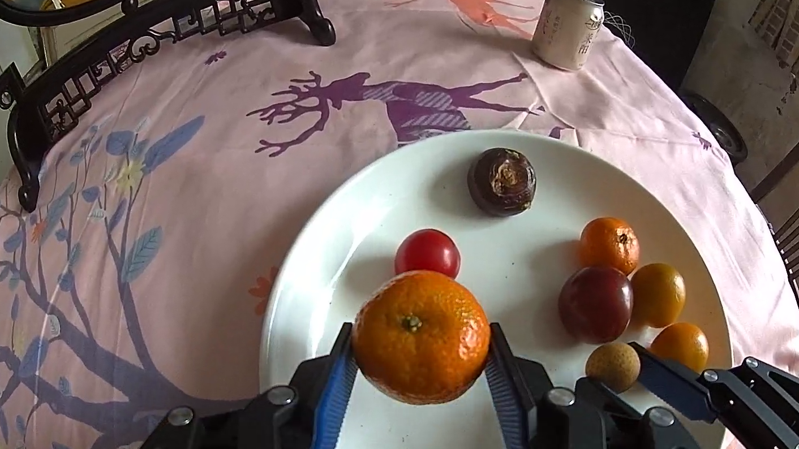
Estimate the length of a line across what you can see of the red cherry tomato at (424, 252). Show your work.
True size ≈ 3.0 cm
Edges: (396, 250), (460, 255)
Size in the image = √((460 − 396)² + (255 − 250)²) = 64 px
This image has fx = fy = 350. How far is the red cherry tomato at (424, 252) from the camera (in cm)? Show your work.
Depth = focal length × true size / size in the image = 350 × 3.0 / 64 = 16.4 cm
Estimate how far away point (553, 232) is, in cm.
20.0
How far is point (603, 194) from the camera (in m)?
0.201
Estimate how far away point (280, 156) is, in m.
0.212
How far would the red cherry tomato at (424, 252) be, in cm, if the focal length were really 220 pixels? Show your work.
Depth = focal length × true size / size in the image = 220 × 3.0 / 64 = 10.3 cm
